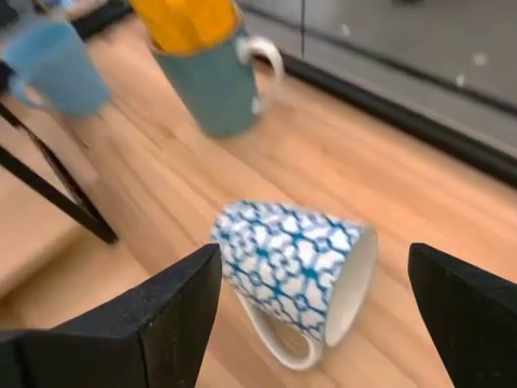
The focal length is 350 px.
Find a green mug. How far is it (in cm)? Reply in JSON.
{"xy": [210, 75], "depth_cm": 33.2}
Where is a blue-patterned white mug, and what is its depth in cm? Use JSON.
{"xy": [299, 253], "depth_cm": 20.5}
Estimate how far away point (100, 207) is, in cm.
37.4
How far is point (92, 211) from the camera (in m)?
0.35
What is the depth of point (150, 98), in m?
0.47
